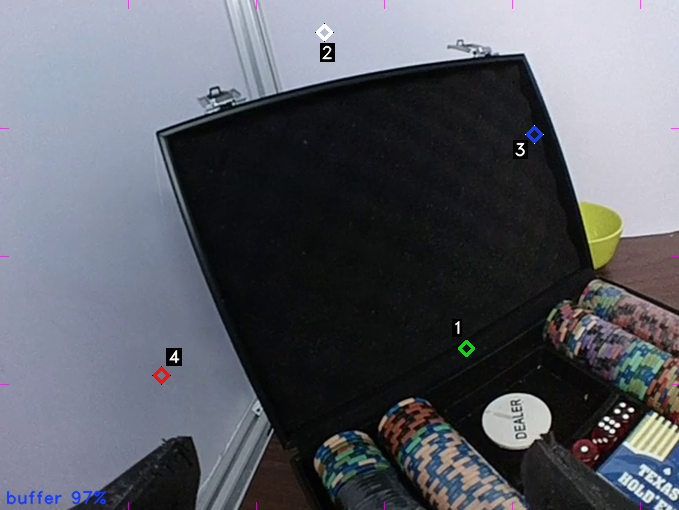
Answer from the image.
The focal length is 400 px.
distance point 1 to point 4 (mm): 229
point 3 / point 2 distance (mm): 270
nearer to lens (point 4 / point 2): point 4
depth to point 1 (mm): 266
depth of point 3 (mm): 297
